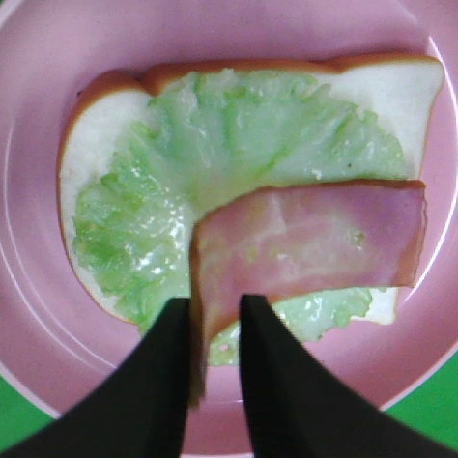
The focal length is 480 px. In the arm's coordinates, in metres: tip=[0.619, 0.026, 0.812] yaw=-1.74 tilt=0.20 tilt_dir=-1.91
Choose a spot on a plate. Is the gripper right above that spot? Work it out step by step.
Plate: pixel (25, 310)
Spot straight below the gripper: (184, 242)
Offset right in the image ≈ -0.057 m
Offset up in the image ≈ -0.029 m
Image right, in the arm's axes = (cos(yaw), sin(yaw)) = (cos(-1.74), sin(-1.74)) = (-0.168, -0.986)
Image up, in the arm's axes = (-sin(yaw), cos(yaw)) = (0.986, -0.168)
Move = offset right × image right + offset up × image up = -0.057 × (-0.168, -0.986) + (-0.029) × (0.986, -0.168) = (-0.019, 0.061) m
New position = tip + move = (0.619, 0.026) + (-0.019, 0.061) = (0.600, 0.087) m
Distance to move = √((-0.019)² + 0.061²) = 0.064 m
Lined up (within 0.02 m)? 0.064 ≥ 0.02, so no
